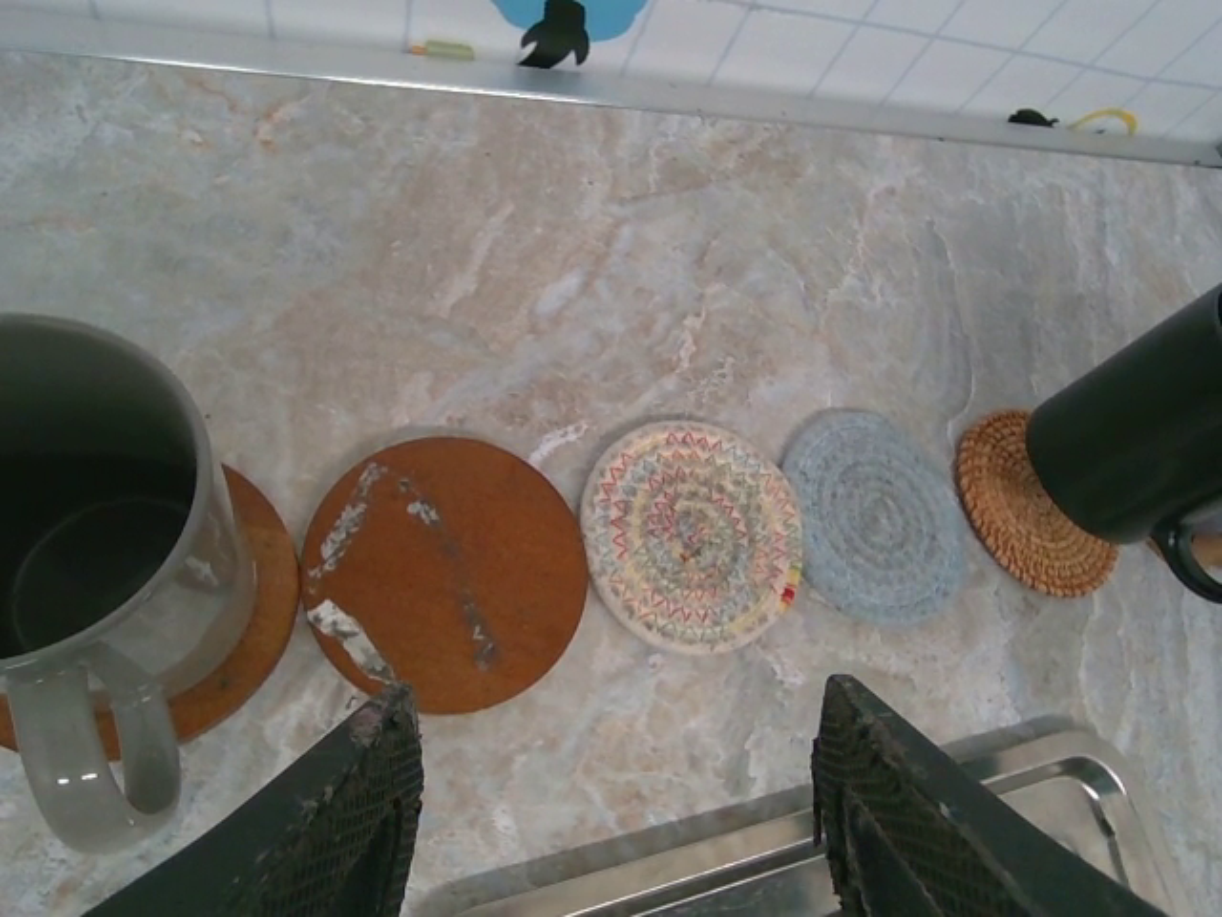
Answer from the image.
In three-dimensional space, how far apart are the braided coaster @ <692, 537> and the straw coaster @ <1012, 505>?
The distance of the braided coaster @ <692, 537> from the straw coaster @ <1012, 505> is about 19.1 cm.
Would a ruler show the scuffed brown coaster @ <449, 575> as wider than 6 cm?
Yes.
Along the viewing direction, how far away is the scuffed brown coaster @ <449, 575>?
As far as I can tell, the scuffed brown coaster @ <449, 575> is 28.8 cm from the camera.
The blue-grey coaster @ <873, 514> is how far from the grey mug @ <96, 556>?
Measured in 3D, the distance from the grey mug to the blue-grey coaster @ <873, 514> is 32.4 cm.
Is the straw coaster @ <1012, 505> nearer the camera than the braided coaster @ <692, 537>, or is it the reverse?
When the straw coaster @ <1012, 505> and the braided coaster @ <692, 537> are compared by distance to the camera, the closer is the braided coaster.
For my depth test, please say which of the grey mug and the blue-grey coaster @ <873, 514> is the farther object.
Between the blue-grey coaster @ <873, 514> and the grey mug, the one that lies farther from the camera is the blue-grey coaster.
